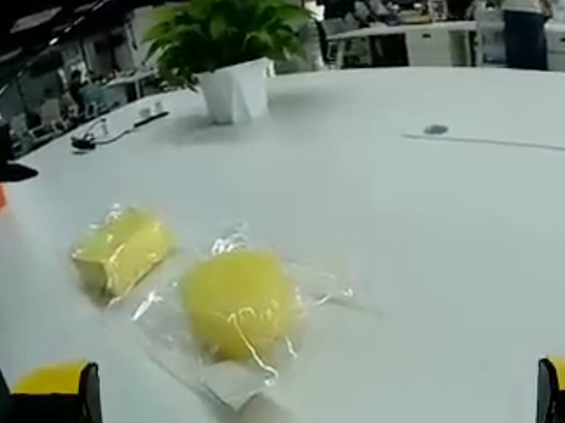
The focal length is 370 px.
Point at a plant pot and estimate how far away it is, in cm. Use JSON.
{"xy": [233, 90], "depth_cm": 73.6}
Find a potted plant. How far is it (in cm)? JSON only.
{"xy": [217, 46], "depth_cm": 68.4}
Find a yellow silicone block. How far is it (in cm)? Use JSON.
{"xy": [240, 298], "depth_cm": 22.5}
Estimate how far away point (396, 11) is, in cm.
379.6
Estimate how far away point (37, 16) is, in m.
4.074
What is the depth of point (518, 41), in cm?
216.6
